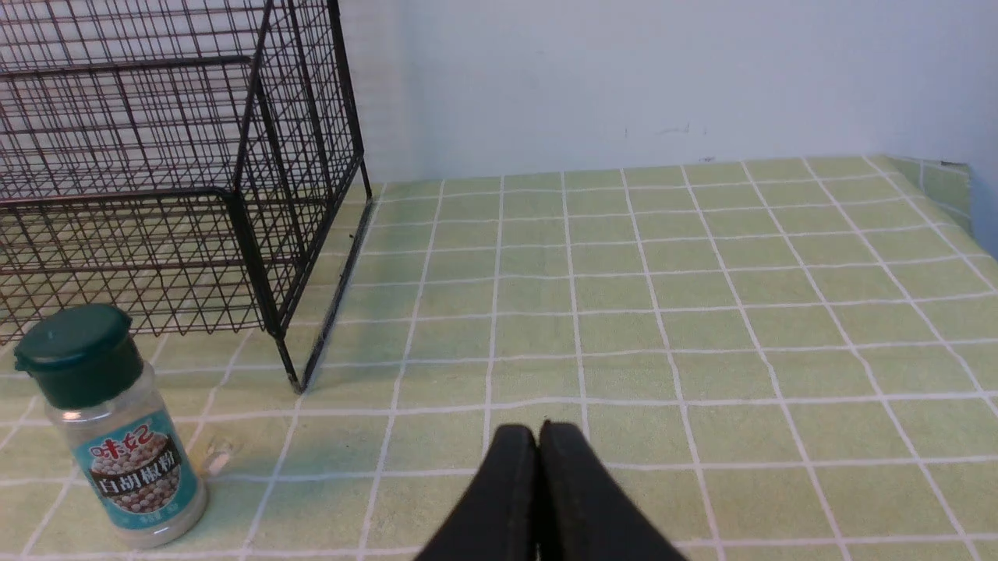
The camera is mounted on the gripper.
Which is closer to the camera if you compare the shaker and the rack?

The shaker

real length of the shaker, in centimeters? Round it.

11 cm

